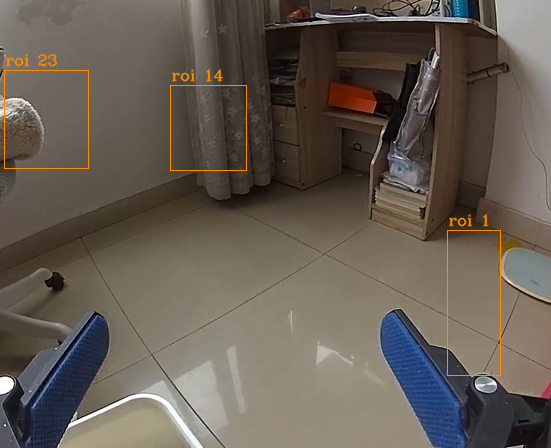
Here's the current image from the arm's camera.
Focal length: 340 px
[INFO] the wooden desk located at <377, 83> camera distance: 1302 millimeters
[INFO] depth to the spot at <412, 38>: 1084 millimeters
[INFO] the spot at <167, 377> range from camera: 659 millimeters
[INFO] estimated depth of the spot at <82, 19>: 942 millimeters
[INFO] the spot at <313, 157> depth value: 1450 millimeters
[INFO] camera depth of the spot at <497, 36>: 812 millimeters
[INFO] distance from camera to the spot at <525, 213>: 969 millimeters
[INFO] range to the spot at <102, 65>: 1071 millimeters
